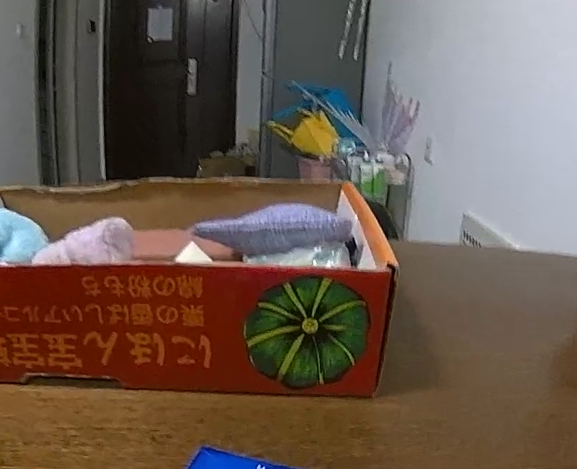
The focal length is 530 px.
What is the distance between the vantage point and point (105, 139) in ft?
15.00

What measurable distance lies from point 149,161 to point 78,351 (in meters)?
4.64

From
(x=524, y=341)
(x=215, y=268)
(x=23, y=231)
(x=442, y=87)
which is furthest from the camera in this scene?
(x=442, y=87)

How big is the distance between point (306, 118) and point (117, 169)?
2.60 metres

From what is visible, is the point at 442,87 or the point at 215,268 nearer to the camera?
the point at 215,268

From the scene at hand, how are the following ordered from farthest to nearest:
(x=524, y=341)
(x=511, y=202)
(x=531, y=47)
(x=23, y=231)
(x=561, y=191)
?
(x=511, y=202)
(x=531, y=47)
(x=561, y=191)
(x=23, y=231)
(x=524, y=341)

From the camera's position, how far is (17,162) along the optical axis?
2.90m

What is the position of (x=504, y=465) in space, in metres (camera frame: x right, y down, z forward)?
(0.099, 0.100, 0.208)

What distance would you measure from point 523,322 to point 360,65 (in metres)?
2.71

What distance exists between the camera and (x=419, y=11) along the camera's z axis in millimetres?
1888

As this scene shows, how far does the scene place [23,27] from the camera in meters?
2.79

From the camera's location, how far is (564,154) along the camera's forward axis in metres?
0.95

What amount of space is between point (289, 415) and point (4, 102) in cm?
303.9

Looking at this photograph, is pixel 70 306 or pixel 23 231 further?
pixel 23 231

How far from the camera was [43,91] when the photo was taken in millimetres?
3346

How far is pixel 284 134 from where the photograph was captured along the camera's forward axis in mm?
2776

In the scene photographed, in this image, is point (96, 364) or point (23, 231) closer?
point (96, 364)

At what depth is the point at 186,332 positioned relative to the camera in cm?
24.6

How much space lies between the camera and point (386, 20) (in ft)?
7.85

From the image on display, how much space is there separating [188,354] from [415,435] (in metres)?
0.12

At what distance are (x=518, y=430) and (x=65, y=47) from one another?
161.05 inches

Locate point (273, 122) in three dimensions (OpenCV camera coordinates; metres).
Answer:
(-0.080, -0.605, 2.791)

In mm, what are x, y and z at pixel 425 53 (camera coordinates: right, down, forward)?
(488, -688, 1838)
